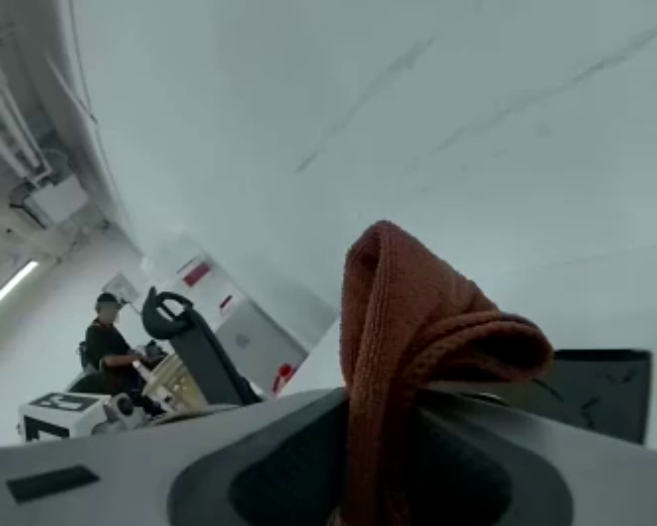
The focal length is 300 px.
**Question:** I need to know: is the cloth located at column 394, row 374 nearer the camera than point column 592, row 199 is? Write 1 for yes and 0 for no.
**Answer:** 1

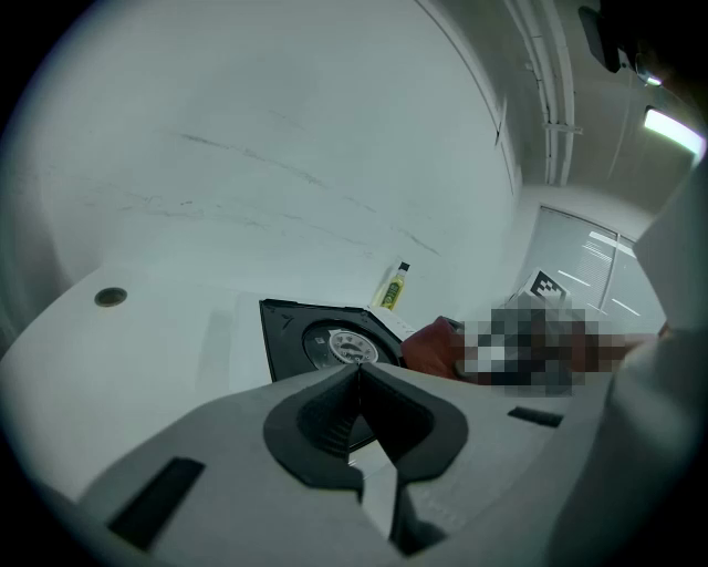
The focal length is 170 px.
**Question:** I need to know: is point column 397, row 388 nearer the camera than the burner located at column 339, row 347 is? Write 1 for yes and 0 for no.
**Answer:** 1

